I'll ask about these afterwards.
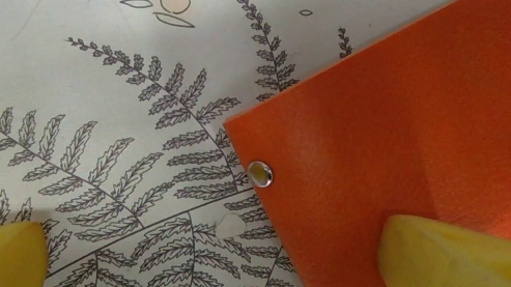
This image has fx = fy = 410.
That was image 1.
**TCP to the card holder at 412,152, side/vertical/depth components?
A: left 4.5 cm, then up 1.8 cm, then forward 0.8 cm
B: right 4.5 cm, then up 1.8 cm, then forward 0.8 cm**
B

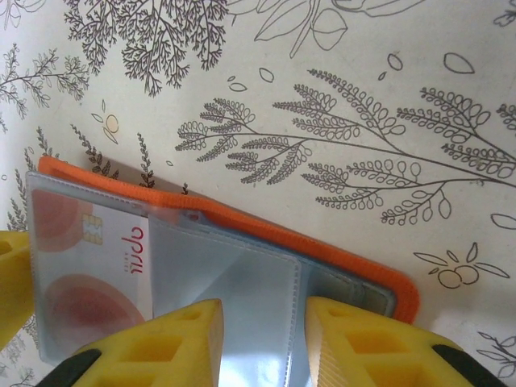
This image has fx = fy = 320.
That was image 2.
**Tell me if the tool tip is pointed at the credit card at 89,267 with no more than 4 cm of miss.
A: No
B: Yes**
A

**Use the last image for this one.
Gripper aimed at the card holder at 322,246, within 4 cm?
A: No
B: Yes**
B

